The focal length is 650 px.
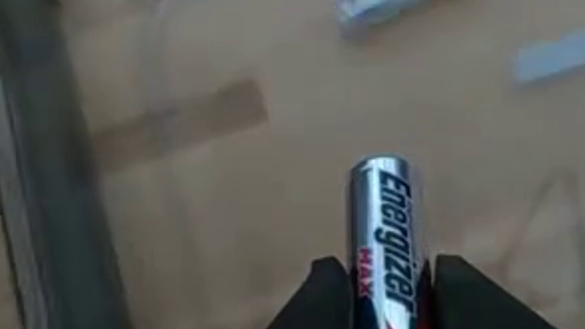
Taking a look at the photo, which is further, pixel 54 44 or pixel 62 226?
pixel 54 44

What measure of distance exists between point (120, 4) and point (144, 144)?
0.145 feet

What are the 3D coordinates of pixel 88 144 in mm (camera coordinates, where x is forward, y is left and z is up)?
(187, 58, 6)

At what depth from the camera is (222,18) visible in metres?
0.189

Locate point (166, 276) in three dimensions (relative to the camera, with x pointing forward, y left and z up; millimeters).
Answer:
(176, 34, -30)

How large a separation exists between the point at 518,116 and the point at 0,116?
13.9 centimetres

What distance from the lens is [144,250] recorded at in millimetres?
179

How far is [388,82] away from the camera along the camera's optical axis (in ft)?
0.583

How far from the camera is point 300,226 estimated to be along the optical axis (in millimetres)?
172

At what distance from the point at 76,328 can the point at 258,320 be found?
0.148 ft

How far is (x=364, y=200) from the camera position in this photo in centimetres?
10.1

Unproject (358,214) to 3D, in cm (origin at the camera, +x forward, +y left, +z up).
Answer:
(10.0, -1.0, -0.8)

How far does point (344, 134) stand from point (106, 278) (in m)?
0.074

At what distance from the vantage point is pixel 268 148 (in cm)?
17.9

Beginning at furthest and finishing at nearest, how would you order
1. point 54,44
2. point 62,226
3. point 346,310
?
point 54,44 > point 62,226 > point 346,310

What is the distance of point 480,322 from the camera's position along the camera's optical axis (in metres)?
0.079

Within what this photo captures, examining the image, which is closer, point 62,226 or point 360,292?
point 360,292

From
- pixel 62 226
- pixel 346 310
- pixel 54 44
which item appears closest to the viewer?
pixel 346 310

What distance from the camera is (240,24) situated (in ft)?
0.616

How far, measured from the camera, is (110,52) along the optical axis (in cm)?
19.3

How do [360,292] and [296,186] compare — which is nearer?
[360,292]

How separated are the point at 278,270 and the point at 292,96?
0.048m

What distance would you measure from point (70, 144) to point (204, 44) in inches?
1.84
